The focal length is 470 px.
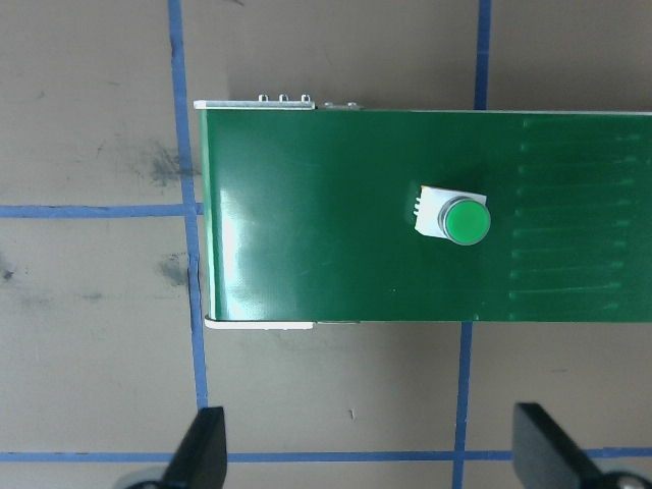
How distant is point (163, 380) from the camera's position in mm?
431

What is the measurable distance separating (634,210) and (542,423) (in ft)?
0.872

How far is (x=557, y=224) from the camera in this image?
1.090 feet

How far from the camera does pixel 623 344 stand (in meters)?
0.426

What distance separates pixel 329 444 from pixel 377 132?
29.6 cm

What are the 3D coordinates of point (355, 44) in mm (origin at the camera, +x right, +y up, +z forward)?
(18, 157, 373)

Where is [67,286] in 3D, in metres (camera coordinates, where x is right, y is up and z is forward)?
(-0.232, -0.040, 0.413)

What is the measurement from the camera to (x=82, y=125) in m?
0.385

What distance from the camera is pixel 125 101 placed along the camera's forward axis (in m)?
0.381

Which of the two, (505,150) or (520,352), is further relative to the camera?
(520,352)

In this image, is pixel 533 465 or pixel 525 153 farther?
pixel 525 153

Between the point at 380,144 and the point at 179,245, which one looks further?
the point at 179,245

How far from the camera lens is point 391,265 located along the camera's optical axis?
337 millimetres

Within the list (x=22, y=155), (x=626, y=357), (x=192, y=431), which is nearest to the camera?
(x=192, y=431)

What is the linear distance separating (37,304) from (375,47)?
365 millimetres

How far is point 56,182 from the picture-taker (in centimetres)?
39.4

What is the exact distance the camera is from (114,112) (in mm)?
383

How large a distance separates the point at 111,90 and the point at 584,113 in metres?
0.356

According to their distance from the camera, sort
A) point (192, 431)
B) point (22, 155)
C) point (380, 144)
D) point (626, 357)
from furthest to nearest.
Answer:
point (626, 357)
point (22, 155)
point (380, 144)
point (192, 431)

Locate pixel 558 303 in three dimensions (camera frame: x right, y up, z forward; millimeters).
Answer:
(165, -45, 342)

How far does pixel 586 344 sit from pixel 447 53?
0.285m

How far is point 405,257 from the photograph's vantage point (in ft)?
1.101

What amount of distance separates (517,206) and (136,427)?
388mm
